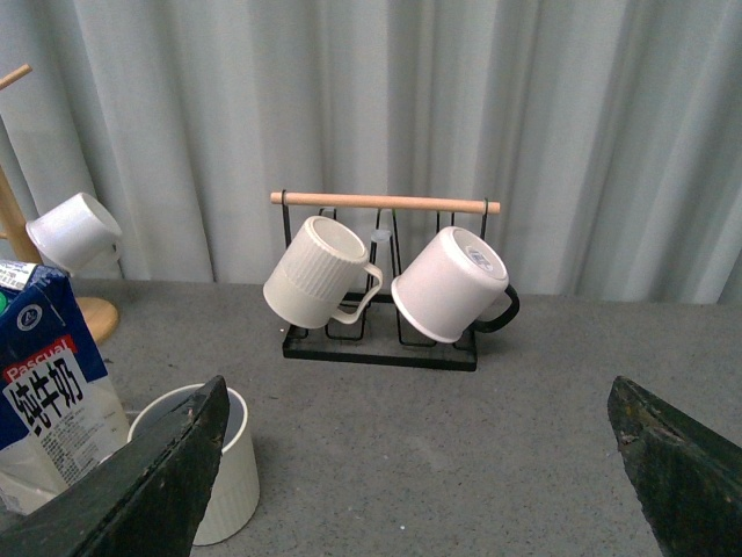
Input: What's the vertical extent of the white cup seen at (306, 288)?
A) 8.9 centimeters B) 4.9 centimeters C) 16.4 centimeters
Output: C
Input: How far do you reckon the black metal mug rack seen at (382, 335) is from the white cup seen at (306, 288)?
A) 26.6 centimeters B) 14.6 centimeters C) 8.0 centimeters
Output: B
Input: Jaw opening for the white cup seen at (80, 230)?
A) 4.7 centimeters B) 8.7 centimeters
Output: B
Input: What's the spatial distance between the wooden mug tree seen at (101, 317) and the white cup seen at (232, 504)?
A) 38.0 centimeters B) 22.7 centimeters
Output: A
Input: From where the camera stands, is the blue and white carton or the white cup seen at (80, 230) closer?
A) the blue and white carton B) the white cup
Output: A
